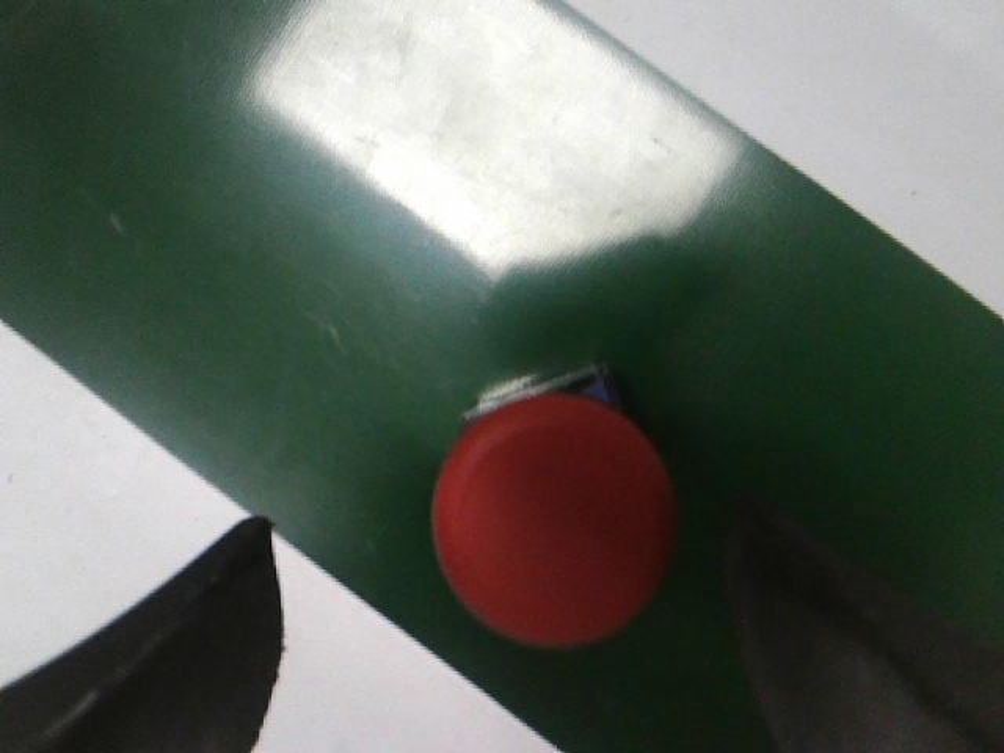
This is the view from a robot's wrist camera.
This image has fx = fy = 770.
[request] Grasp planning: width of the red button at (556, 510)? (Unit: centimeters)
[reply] Just about 4.2 centimeters.
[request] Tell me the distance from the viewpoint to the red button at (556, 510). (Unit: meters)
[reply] Somewhere near 0.132 meters.
